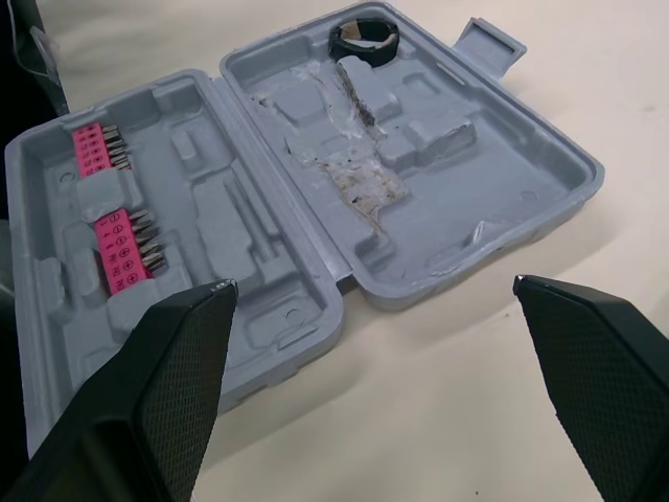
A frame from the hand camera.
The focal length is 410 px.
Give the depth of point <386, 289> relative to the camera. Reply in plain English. Looks like 15.6 centimeters.
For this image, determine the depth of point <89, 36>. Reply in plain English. Point <89, 36> sits about 33.2 centimeters away.
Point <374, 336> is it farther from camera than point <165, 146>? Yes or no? no
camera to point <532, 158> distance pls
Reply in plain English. Depth: 19.7 centimeters.
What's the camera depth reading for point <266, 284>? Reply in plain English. 17.0 centimeters or so.
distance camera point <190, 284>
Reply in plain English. 17.2 centimeters.
